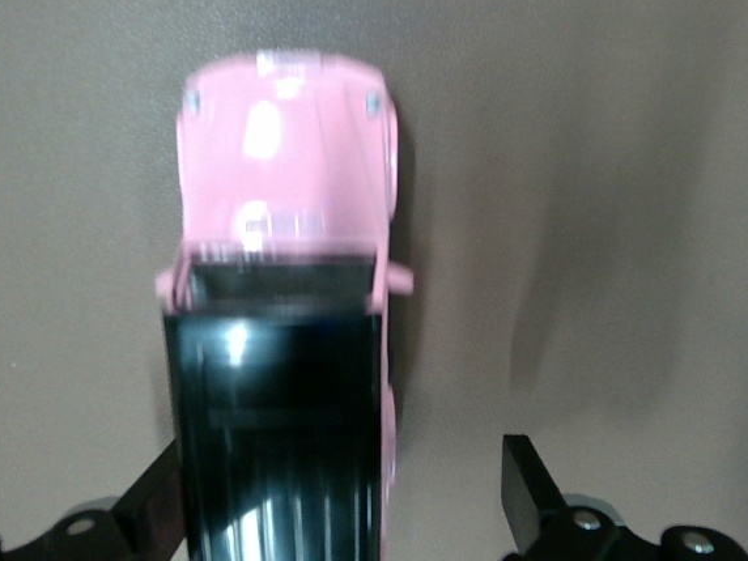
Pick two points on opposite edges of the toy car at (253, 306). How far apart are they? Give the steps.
Actual span ≈ 4.7 cm
Opposite edges: (164, 306), (387, 306)
Apparent span = 387 - 164 = 223 px
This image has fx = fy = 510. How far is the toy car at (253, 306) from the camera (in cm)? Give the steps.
Depth = focal length × actual span / apparent span = 510 × 4.7 / 223 = 10.7 cm
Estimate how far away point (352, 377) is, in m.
0.108
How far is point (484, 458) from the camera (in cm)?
16.7
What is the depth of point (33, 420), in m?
0.158
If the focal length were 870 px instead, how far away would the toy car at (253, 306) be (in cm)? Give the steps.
Depth = focal length × actual span / apparent span = 870 × 4.7 / 223 = 18.3 cm
